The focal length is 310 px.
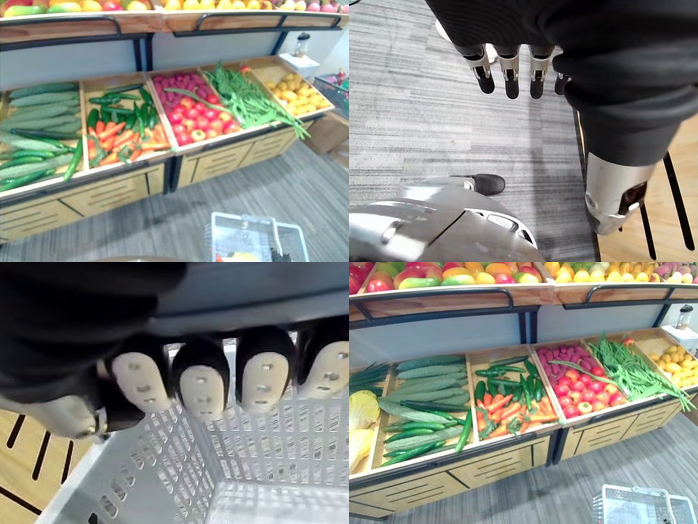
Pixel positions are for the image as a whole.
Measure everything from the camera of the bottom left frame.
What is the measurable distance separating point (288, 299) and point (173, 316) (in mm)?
27

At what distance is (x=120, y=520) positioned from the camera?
0.775ft

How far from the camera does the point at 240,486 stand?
0.387m

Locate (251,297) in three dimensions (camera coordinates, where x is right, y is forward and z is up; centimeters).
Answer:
(1.8, 7.0, 2.2)

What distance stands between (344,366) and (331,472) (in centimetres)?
29.7

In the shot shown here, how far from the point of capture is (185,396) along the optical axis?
0.301 feet

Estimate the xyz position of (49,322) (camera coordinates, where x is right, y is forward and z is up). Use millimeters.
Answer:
(-23, 60, 13)

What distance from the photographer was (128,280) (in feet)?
0.192

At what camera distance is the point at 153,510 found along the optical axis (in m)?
0.276

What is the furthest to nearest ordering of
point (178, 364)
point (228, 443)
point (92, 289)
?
1. point (228, 443)
2. point (178, 364)
3. point (92, 289)

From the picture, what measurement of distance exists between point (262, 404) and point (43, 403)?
0.207ft

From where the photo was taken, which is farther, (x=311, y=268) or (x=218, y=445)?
(x=218, y=445)

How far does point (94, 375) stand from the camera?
0.096m

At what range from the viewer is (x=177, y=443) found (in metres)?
0.324

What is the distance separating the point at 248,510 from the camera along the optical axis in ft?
1.172

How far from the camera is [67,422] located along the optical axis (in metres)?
0.097

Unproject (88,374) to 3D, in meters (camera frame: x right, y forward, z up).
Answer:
(-0.025, 0.092, 0.005)

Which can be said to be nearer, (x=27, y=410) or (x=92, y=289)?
(x=92, y=289)

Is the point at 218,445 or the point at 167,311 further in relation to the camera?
the point at 218,445

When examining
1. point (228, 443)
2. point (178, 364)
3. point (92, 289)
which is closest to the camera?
point (92, 289)

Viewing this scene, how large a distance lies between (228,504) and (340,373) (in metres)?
0.329

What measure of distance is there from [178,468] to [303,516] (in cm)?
15.6

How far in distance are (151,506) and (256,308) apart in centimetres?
23.8
